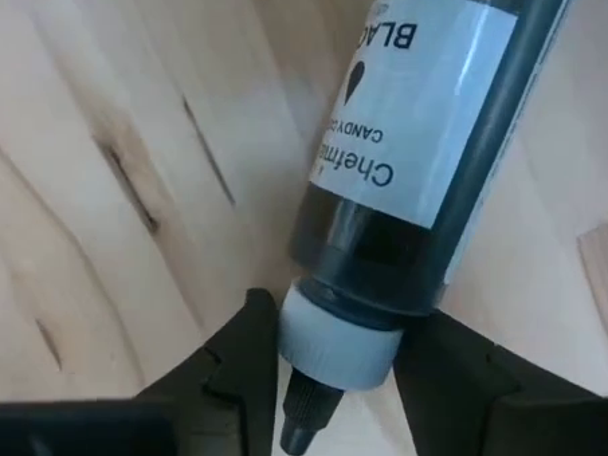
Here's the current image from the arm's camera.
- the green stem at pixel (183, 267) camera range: not found
- sensor-to-surface at (132, 27) distance: 4.0 inches
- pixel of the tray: no tray in view
- the black food coloring bottle at pixel (431, 136) vs the surface at (121, 274) farther: the surface at (121, 274)
